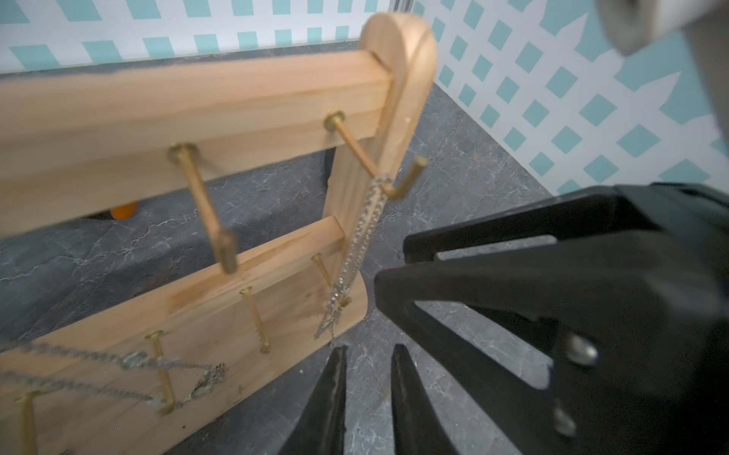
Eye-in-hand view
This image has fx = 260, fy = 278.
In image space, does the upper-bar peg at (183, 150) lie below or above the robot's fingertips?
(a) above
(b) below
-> (a) above
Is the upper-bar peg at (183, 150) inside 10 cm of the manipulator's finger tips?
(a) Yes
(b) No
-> (a) Yes
